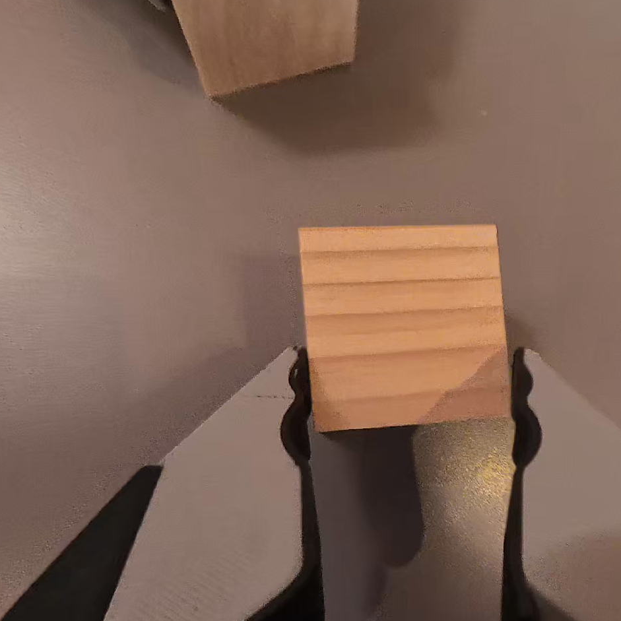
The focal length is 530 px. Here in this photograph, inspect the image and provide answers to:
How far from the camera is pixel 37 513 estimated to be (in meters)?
0.17

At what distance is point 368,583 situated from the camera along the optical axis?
16.4 cm

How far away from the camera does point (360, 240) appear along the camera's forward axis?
0.14 metres

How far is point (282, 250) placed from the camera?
19.0 centimetres

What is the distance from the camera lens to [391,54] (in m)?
0.20

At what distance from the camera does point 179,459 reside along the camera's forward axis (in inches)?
3.80

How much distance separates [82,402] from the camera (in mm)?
179

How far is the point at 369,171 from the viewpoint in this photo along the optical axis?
0.20m

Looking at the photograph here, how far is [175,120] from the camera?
19.9 centimetres

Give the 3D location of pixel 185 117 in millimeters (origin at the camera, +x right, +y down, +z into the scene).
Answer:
(-36, -59, 199)
